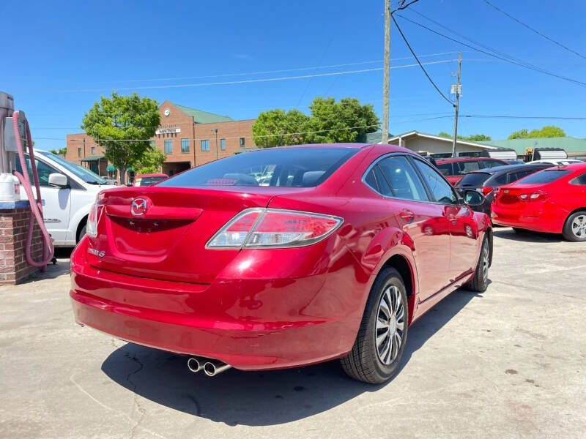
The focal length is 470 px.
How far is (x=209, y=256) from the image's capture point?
2322 millimetres

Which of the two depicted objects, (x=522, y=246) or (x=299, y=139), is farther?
(x=299, y=139)

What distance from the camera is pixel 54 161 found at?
7.39 metres

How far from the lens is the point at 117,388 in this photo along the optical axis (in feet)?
9.65

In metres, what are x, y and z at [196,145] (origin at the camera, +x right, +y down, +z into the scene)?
(-13.10, -10.11, 64.25)

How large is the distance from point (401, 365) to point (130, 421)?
180 centimetres

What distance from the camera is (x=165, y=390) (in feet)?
9.61

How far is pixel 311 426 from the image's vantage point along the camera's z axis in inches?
98.2

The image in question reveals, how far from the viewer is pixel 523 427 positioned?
8.16 feet

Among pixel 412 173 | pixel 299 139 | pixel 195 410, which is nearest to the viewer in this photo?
pixel 195 410

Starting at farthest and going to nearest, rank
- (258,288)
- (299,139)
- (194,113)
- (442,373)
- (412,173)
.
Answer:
(194,113)
(299,139)
(412,173)
(442,373)
(258,288)

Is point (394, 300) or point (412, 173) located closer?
point (394, 300)

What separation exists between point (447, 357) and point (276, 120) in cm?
5155

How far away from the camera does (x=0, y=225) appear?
18.0ft

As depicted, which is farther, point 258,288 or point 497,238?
point 497,238

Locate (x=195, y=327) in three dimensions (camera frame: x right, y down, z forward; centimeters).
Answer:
(-47, 52, 228)

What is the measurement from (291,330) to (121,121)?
44.5 metres

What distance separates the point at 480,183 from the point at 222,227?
1071cm

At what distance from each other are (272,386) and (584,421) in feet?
5.77

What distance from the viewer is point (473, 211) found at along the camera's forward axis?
5.02 metres

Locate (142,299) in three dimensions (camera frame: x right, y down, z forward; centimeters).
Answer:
(-78, 42, 246)

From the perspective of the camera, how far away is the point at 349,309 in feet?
8.32

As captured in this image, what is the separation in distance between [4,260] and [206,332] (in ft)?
14.6
